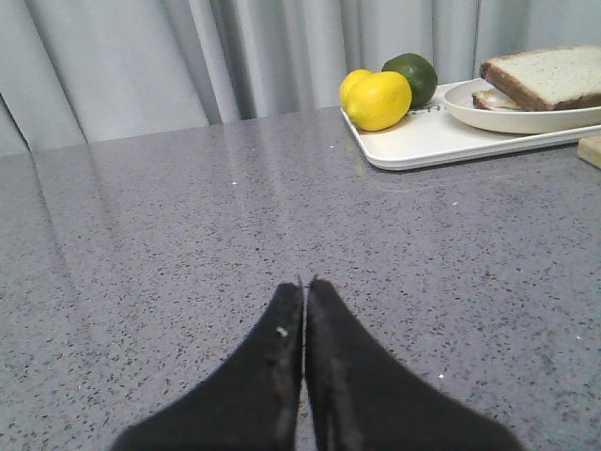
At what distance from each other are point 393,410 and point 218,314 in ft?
0.689

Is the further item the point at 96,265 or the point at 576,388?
the point at 96,265

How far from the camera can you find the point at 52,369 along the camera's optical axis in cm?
24.3

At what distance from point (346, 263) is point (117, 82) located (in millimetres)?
519

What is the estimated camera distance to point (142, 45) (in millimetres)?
638

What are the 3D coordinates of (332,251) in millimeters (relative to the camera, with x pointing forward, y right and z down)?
(306, 21, 31)

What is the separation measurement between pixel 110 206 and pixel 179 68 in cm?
28.9

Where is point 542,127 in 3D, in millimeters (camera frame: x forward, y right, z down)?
(408, 212, -68)

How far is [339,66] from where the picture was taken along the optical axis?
2.236 ft

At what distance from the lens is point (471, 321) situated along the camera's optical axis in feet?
0.734

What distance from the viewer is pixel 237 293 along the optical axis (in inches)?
10.95

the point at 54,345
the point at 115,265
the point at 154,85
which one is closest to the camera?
the point at 54,345

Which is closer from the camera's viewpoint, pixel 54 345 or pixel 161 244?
pixel 54 345

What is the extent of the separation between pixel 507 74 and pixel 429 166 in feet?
0.415

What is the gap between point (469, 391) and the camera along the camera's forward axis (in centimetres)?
18.8

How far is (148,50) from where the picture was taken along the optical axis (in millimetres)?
642

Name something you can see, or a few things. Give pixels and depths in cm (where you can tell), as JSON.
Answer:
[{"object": "tray", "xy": [423, 147]}, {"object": "bread", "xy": [549, 74], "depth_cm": 43.9}]

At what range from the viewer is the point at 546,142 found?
1.307 feet
